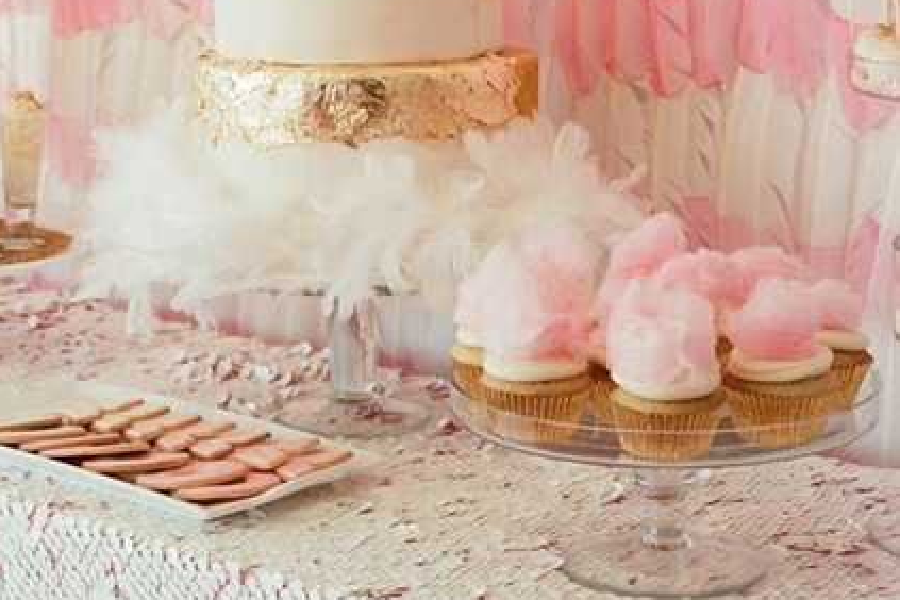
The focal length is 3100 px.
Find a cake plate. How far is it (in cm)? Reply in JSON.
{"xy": [664, 496], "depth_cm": 180.6}
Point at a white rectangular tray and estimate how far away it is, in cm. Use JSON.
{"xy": [69, 398], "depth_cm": 210.7}
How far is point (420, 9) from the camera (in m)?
2.012
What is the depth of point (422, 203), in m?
1.965
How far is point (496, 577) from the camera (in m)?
1.781
